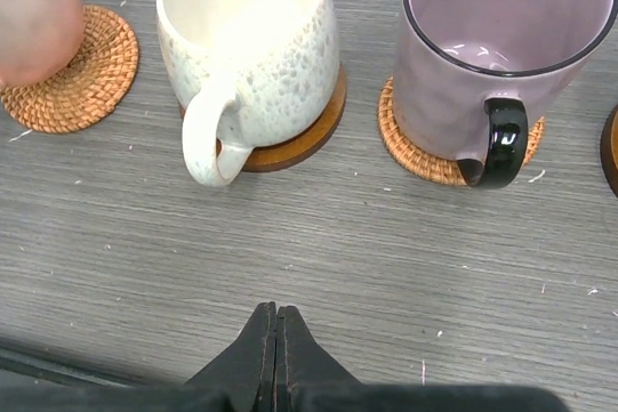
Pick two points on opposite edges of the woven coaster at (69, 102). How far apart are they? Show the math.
Actual size ~ 10.2 cm
Edges: (29, 128), (130, 27)
Size in the image = sqrt((130 - 29)**2 + (128 - 27)**2) = 143 px
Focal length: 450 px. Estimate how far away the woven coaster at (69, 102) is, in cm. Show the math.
Depth = focal length * actual size / size in the image = 450 * 10.2 / 143 = 32.1 cm
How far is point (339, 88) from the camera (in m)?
0.28
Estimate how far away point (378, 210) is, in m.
0.27
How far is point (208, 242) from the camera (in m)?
0.28
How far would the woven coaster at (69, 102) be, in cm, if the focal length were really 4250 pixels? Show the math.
Depth = focal length * actual size / size in the image = 4250 * 10.2 / 143 = 303.1 cm
